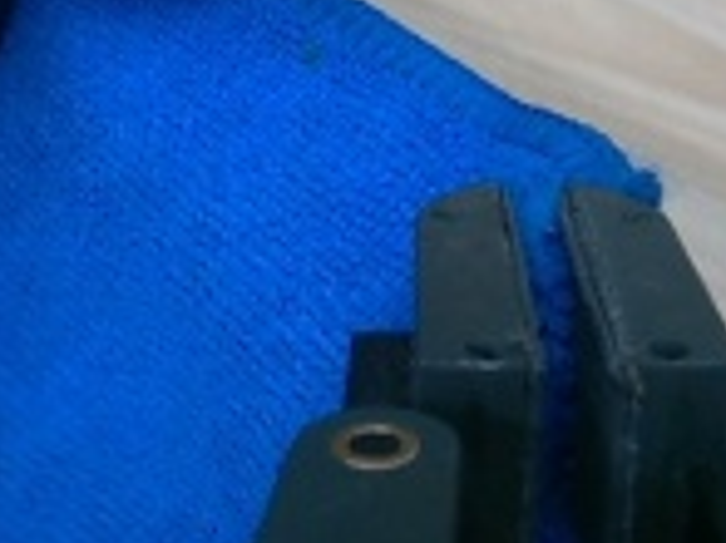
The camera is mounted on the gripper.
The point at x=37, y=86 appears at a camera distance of 158 mm.
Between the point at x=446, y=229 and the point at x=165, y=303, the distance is 55 mm.
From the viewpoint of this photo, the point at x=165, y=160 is 150 mm away.
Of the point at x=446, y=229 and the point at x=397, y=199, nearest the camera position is the point at x=446, y=229.
